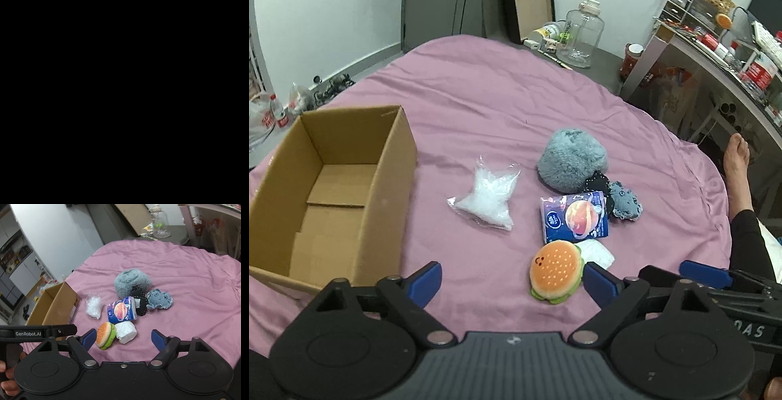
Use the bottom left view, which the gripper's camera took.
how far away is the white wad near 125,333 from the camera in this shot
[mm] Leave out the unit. 222
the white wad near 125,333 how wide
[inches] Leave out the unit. 1.8
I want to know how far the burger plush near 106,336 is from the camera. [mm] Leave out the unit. 223
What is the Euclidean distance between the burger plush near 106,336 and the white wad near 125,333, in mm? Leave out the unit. 41
